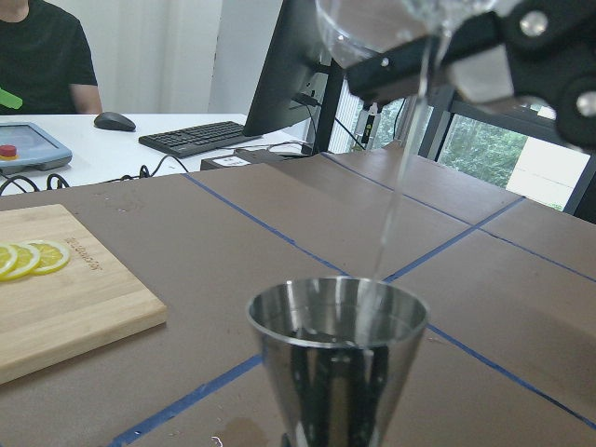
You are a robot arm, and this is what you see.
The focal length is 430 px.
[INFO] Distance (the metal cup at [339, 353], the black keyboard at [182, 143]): 115 cm
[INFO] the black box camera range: 102 cm
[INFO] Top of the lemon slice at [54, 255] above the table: 2 cm
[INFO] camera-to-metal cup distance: 9 cm
